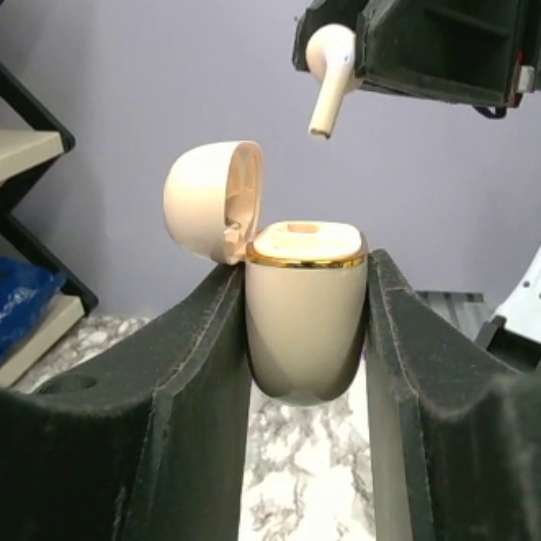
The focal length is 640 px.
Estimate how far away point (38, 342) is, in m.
0.67
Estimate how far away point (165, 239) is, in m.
0.79
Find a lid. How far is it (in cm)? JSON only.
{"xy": [211, 193], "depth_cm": 11.4}
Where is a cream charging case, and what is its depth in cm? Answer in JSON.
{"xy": [306, 267], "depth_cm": 11.1}
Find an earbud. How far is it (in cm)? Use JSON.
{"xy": [330, 46], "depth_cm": 16.0}
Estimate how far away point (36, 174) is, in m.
0.72
